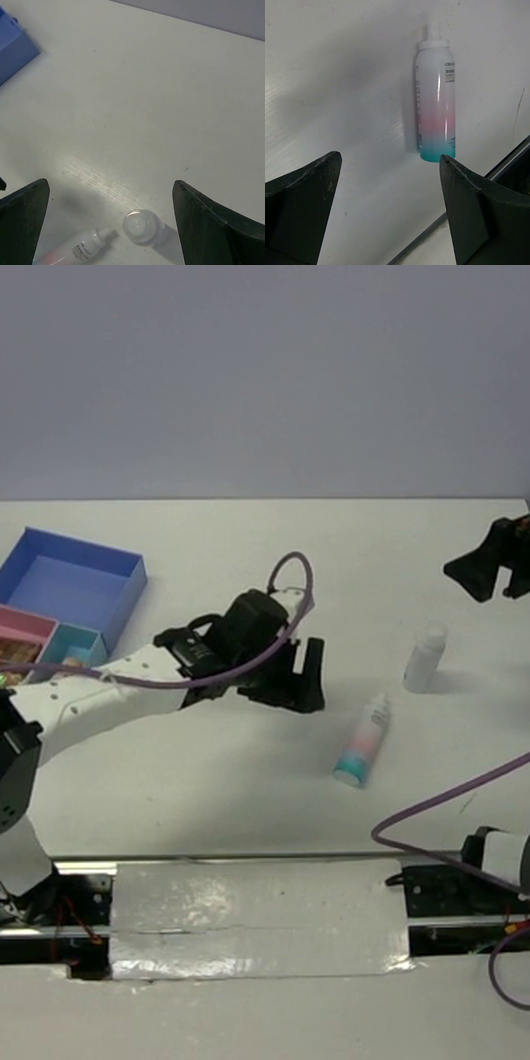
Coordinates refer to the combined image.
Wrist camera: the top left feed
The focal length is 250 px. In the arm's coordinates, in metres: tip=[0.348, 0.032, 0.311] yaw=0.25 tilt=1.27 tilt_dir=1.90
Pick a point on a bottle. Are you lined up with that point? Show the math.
Bottle: pixel (141, 227)
Going straight down, the gripper lands at: (145, 219)
Error right in the picture ≈ -0.003 m
Error up in the picture ≈ -0.009 m
Picture right, in the arm's axes = (cos(yaw), sin(yaw)) = (cos(0.25), sin(0.25)) = (0.969, 0.247)
Picture up, in the arm's axes = (-sin(yaw), cos(yaw)) = (-0.247, 0.969)
Move = error right × picture right + error up × picture up = -0.003 × (0.969, 0.247) + (-0.009) × (-0.247, 0.969) = (-0.001, -0.009) m
New position = tip + move = (0.348, 0.032) + (-0.001, -0.009) = (0.347, 0.023) m
Length of the move = √((-0.001)² + (-0.009)²) = 0.009 m
Lined up (within 0.02 m)? 0.009 < 0.02, so yes
